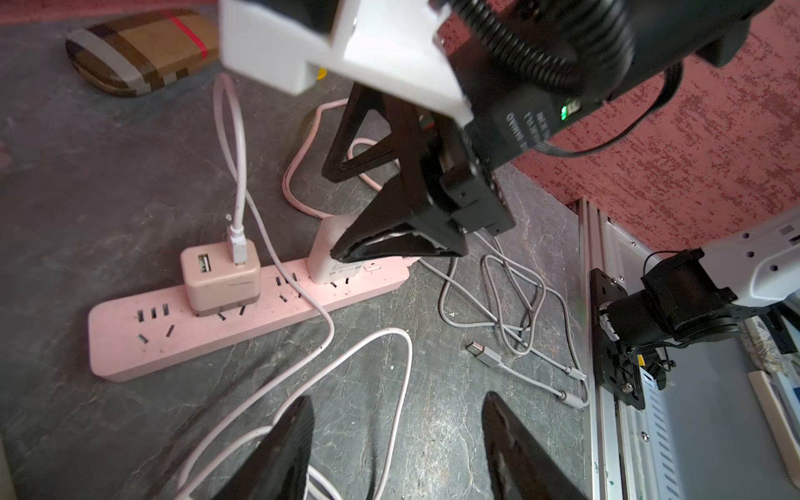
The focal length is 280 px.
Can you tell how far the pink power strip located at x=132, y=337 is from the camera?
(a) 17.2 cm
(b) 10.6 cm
a
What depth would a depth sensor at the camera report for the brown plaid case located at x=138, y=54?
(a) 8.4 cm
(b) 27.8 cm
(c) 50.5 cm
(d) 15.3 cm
b
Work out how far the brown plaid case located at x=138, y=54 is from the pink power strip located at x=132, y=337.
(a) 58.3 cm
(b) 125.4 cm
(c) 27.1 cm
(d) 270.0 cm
c
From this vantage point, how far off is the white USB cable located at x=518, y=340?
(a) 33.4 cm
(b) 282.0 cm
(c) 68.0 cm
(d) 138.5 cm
a
